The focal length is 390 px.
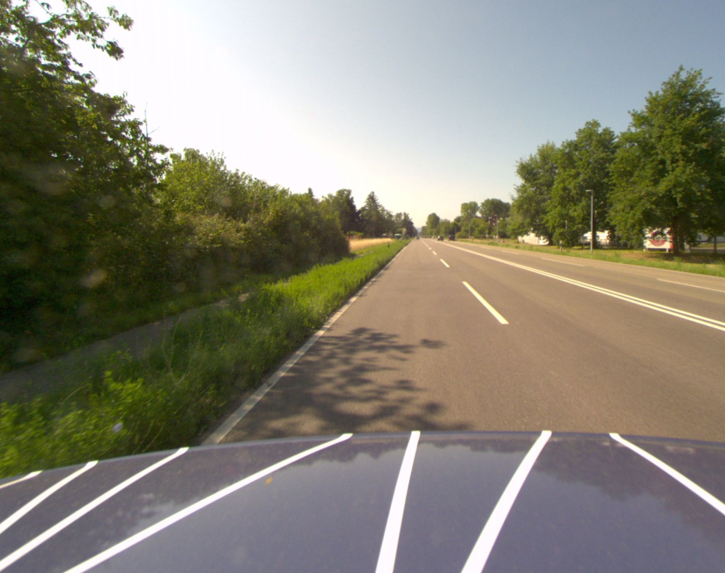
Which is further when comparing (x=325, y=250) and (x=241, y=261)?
(x=325, y=250)

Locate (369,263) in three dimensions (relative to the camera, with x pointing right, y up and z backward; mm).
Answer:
(463, 1034, -16944)

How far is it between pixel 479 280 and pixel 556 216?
35.2 metres

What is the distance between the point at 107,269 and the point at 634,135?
112 feet

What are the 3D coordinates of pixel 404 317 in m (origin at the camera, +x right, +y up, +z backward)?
(0.92, -0.60, -8.03)

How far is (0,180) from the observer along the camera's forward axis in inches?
242

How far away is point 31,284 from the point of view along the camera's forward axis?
673 cm

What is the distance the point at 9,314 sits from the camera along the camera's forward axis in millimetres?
6754

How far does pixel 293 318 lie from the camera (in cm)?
683

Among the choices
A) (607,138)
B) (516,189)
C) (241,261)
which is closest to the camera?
(241,261)

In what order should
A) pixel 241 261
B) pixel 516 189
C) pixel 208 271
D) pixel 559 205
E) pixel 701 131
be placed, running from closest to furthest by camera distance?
pixel 208 271, pixel 241 261, pixel 701 131, pixel 559 205, pixel 516 189

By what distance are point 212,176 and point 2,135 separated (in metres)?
12.0

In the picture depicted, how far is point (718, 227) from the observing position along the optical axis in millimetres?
24294

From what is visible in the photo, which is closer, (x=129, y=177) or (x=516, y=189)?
(x=129, y=177)

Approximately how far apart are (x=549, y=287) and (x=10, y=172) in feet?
38.3

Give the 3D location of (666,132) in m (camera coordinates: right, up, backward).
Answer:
(22.20, 11.06, -24.15)

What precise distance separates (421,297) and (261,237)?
30.2 feet

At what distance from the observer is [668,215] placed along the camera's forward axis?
27711mm

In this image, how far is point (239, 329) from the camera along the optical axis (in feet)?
22.7

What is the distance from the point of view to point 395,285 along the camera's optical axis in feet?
42.3

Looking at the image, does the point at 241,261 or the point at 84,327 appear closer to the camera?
the point at 84,327

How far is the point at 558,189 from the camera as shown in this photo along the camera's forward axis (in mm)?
44205

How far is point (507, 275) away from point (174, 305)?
11.1 m
